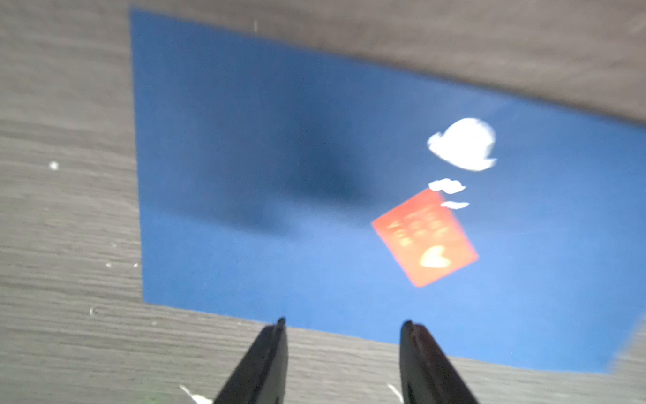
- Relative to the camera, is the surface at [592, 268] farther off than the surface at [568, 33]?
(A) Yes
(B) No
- A
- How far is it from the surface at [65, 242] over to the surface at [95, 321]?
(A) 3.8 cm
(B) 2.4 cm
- A
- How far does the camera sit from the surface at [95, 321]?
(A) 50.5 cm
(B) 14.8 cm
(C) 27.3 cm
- B
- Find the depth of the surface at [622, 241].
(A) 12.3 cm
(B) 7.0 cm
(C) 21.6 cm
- A
